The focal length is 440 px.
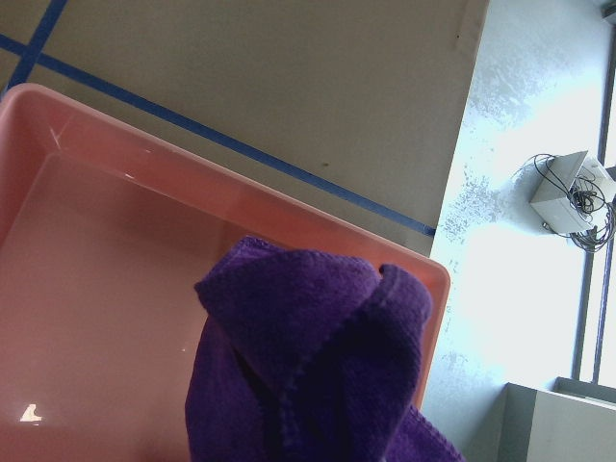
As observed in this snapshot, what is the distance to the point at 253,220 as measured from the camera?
37.8 centimetres

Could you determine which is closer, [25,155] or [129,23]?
[25,155]

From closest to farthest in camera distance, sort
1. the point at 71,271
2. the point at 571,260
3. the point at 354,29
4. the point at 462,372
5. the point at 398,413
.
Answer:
the point at 398,413 → the point at 71,271 → the point at 354,29 → the point at 462,372 → the point at 571,260

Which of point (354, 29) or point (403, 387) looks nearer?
point (403, 387)

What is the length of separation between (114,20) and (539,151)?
166.2cm

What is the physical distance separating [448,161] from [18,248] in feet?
1.361

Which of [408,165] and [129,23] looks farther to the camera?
[408,165]

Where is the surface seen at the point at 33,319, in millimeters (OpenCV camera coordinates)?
(-201, 65, 324)

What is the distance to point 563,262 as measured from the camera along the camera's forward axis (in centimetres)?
165.8

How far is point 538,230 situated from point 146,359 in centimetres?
160.1

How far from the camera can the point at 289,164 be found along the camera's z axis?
0.421 m

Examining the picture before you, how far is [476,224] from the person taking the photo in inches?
59.40

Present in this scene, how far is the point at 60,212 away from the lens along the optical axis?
339mm

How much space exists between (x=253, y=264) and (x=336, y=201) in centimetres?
28.9

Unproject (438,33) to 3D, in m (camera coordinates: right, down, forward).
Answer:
(0.148, -0.225, 0.509)

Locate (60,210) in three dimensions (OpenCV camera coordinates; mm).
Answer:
(-190, -15, 339)

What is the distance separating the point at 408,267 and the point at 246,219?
0.464ft

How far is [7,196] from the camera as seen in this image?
297mm

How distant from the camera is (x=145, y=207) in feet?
1.196

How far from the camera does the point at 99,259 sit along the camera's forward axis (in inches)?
13.62

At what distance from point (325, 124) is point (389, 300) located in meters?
0.336

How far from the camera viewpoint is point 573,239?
1.682 meters

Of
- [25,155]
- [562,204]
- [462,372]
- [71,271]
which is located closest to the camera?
[25,155]
